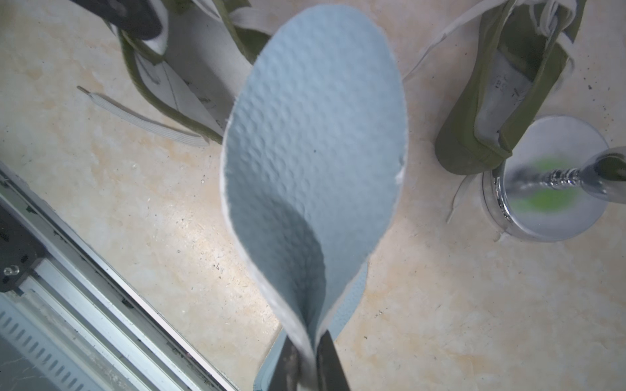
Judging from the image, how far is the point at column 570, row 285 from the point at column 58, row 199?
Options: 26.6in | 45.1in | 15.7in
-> 26.6in
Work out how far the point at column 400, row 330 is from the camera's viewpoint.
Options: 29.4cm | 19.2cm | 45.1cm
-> 29.4cm
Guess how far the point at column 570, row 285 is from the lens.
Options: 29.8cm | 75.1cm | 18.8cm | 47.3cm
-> 29.8cm
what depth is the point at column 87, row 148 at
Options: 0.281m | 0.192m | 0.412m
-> 0.281m
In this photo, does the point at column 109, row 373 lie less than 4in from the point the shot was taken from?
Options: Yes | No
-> No
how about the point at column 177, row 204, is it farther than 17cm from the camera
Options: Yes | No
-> Yes
